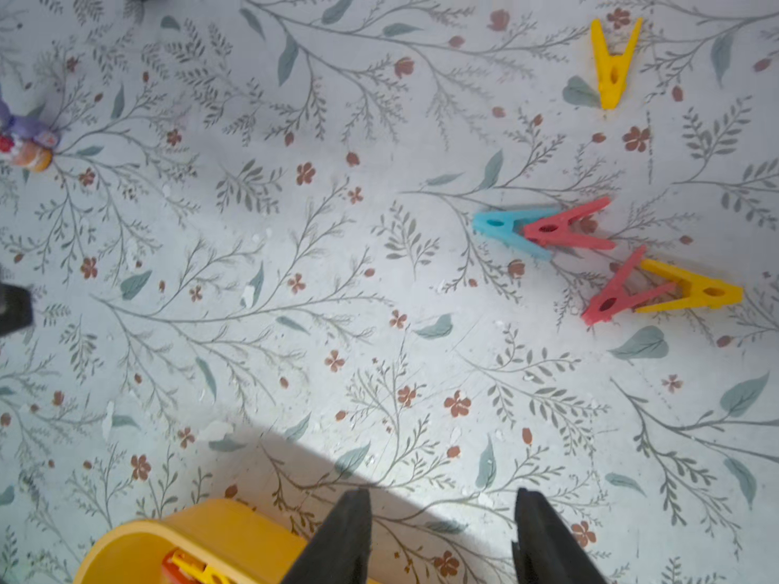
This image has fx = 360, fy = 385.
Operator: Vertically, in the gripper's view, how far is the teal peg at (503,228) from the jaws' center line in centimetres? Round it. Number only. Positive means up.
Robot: +3
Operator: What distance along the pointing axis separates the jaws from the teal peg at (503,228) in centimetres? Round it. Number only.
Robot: 17
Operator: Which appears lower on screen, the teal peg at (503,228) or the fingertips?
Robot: the fingertips
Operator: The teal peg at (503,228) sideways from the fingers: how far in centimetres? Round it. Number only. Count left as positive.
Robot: -4
